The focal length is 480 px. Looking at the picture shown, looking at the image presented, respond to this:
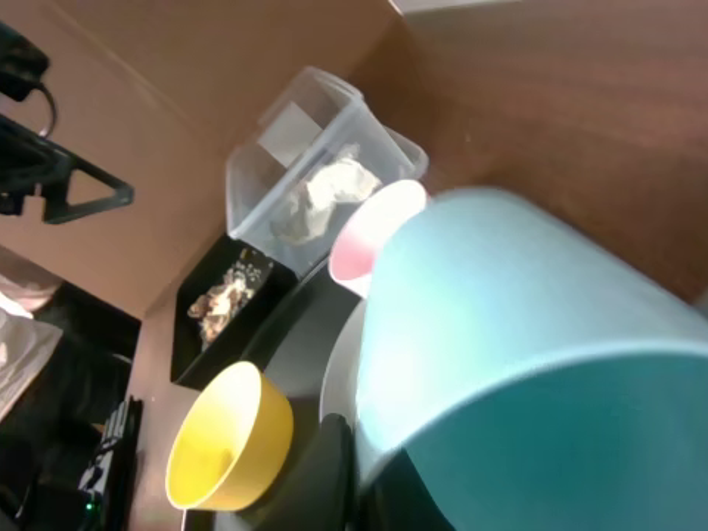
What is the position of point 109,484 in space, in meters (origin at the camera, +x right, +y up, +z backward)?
(-0.283, -0.254, -0.553)

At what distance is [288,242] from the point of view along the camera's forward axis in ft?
1.745

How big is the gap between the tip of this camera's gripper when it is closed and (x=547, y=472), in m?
0.073

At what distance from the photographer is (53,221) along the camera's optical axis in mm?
407

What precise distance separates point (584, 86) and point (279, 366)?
36.4 centimetres

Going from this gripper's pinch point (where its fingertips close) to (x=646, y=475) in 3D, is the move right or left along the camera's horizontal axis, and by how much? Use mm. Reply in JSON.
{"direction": "right", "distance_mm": 76}

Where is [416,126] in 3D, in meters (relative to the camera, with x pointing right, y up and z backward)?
(0.074, 0.166, -0.567)

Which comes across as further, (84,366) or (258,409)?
(84,366)

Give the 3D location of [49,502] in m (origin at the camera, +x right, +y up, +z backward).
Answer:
(-0.315, -0.245, -0.493)

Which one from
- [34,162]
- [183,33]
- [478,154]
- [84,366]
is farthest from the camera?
[84,366]

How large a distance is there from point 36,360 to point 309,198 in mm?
973

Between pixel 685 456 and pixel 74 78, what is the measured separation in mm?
942

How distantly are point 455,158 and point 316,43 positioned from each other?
21.82 inches

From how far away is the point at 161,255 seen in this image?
0.974 meters

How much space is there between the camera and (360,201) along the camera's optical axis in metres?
0.526

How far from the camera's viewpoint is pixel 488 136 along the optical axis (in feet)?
1.437

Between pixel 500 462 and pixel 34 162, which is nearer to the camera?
pixel 500 462

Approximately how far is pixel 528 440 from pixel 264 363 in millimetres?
376

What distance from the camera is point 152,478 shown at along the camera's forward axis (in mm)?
535

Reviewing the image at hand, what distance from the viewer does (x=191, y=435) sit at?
0.420 meters

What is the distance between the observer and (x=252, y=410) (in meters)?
0.355

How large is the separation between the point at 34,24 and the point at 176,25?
0.213 metres

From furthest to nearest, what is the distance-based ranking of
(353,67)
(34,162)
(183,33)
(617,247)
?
(353,67) > (183,33) > (34,162) > (617,247)

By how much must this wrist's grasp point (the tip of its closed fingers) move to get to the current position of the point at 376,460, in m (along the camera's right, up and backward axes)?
(0.003, 0.005, 0.022)

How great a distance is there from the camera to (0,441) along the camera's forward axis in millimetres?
487

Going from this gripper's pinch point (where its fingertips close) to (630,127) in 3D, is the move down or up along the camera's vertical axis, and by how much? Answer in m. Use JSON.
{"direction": "up", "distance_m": 0.128}

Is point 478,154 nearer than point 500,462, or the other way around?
point 500,462
